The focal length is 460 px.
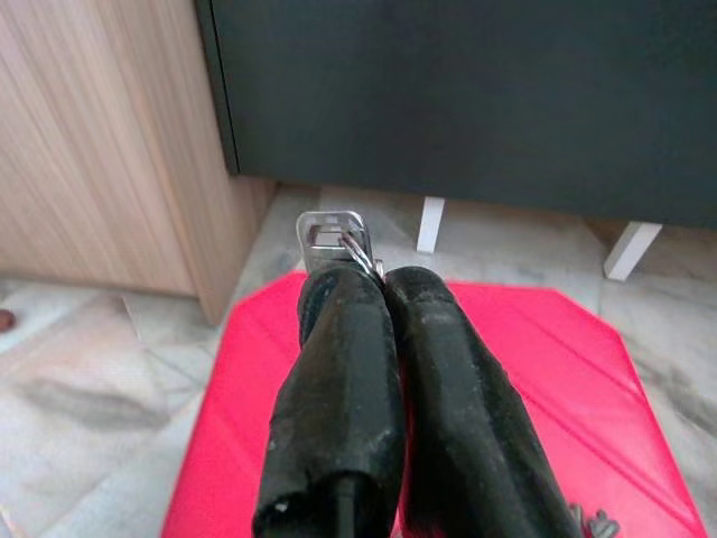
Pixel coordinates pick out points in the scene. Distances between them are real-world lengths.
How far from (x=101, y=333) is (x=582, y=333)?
2.571ft

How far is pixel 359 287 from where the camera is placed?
7.5 cm

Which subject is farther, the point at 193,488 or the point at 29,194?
the point at 29,194

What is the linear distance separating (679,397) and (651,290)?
0.777 ft

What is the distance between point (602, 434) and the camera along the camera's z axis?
9.89 inches

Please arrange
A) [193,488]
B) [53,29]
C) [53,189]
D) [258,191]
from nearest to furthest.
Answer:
[193,488]
[53,29]
[53,189]
[258,191]

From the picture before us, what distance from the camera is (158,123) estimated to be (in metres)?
0.542

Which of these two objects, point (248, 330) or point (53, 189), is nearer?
point (248, 330)

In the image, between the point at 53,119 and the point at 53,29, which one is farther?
the point at 53,119

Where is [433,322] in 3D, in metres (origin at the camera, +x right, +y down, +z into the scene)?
(0.011, 0.010, 0.070)

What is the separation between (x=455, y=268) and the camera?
3.060 feet

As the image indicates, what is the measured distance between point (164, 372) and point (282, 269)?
29.0cm

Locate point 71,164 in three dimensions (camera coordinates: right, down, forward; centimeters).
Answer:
(-37.5, -12.4, 58.1)

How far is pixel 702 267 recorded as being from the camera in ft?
3.161

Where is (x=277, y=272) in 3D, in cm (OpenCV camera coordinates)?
(-16.5, 2.5, 90.1)

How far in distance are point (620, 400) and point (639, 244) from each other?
2.326 ft

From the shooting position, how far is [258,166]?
2.463 feet

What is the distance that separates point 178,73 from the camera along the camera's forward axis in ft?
1.874

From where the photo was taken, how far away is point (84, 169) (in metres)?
0.583

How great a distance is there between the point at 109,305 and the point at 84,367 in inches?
5.09

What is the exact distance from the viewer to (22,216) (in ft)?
2.189

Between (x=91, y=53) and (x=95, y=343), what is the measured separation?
507 millimetres

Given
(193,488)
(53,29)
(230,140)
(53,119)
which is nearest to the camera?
(193,488)
